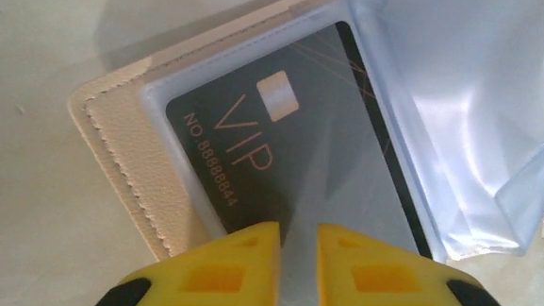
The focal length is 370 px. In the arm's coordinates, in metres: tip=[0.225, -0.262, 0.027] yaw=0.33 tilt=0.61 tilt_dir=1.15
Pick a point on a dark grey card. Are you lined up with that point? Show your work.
Dark grey card: at (311, 161)
Going straight down, the gripper lands at: (287, 232)
Error right in the image ≈ 0.006 m
Error up in the image ≈ 0.019 m
Image right, in the arm's axes = (cos(yaw), sin(yaw)) = (cos(0.33), sin(0.33)) = (0.946, 0.324)
Image up, in the arm's axes = (-sin(yaw), cos(yaw)) = (-0.324, 0.946)
Move = error right * image right + error up * image up = 0.006 * (0.946, 0.324) + 0.019 * (-0.324, 0.946) = (0.000, 0.020) m
New position = tip + move = (0.225, -0.262) + (0.000, 0.020) = (0.225, -0.242) m
Distance to move = sqrt(0.000^2 + 0.020^2) = 0.02000 m
Lined up (within 0.02 m)? 0.02000 >= 0.02, so no
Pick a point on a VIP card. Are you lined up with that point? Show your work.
VIP card: at (247, 150)
Going straight down, the gripper lands at: (287, 232)
Error right in the image ≈ -0.011 m
Error up in the image ≈ 0.023 m
Image right, in the arm's axes = (cos(yaw), sin(yaw)) = (cos(0.33), sin(0.33)) = (0.946, 0.324)
Image up, in the arm's axes = (-sin(yaw), cos(yaw)) = (-0.324, 0.946)
Move = error right * image right + error up * image up = -0.011 * (0.946, 0.324) + 0.023 * (-0.324, 0.946) = (-0.018, 0.018) m
New position = tip + move = (0.225, -0.262) + (-0.018, 0.018) = (0.207, -0.244) m
Distance to move = sqrt((-0.018)^2 + 0.018^2) = 0.025 m
Lined up (within 0.02 m)? 0.025 >= 0.02, so no
